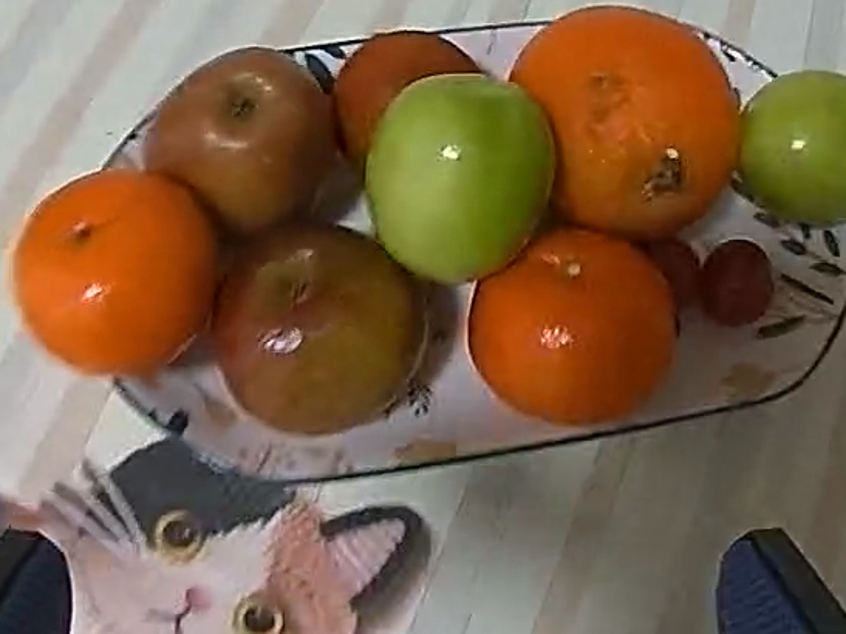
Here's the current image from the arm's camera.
1. I'd like to know the width of the brown apple located at x=317, y=327. Report lengths in centimeters. Digits only.
6.1
2. From where this photo was taken, how far away is the oval plate, in centimeters? Digits only.
30.6
3. What's the distance to the brown apple located at x=317, y=327 from the camera position, in centimeters? Digits only.
26.6
